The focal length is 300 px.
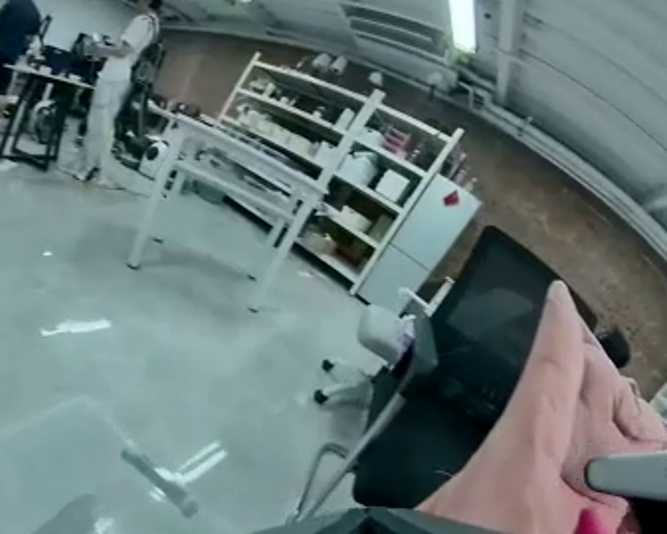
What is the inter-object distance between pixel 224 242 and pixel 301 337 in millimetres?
1289

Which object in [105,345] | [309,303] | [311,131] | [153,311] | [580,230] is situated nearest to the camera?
[105,345]

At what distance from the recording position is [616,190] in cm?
233.5

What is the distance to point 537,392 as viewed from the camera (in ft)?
0.899

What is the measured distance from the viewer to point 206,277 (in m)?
1.801

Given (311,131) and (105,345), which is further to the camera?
(311,131)

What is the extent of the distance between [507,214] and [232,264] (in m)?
2.844

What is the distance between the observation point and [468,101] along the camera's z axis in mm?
3176

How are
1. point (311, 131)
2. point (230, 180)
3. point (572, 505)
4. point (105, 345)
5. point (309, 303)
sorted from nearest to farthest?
point (572, 505) < point (105, 345) < point (230, 180) < point (309, 303) < point (311, 131)

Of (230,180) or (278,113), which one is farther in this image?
(278,113)

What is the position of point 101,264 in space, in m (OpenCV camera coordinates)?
(-1.150, -0.081, 1.350)

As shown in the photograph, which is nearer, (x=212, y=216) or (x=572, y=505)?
(x=572, y=505)

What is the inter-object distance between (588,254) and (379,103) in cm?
273.8

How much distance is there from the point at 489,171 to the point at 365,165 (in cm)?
139.6

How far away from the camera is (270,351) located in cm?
142.6

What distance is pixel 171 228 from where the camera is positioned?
7.400 ft

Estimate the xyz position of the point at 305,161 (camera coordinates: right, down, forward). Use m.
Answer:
(-0.329, -1.257, 3.638)

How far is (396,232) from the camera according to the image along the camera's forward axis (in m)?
3.015

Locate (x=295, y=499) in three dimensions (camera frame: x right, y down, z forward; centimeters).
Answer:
(-13.0, 68.2, 71.2)

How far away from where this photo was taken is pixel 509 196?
10.173 ft

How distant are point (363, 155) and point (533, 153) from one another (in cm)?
188.0

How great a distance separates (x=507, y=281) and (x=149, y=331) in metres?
1.298

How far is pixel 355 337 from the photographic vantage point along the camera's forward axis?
217.3cm
